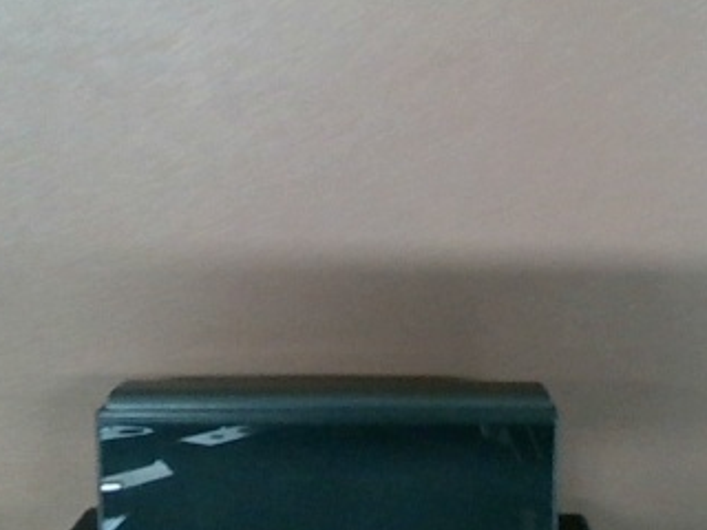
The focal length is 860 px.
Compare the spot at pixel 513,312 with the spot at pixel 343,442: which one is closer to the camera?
The spot at pixel 343,442

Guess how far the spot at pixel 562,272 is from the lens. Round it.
16 centimeters

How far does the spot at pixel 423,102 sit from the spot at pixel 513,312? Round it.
4 centimeters

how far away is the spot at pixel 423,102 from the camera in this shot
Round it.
15 centimeters

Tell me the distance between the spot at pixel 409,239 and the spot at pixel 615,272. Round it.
4 centimeters

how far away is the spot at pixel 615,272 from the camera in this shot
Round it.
16 centimeters

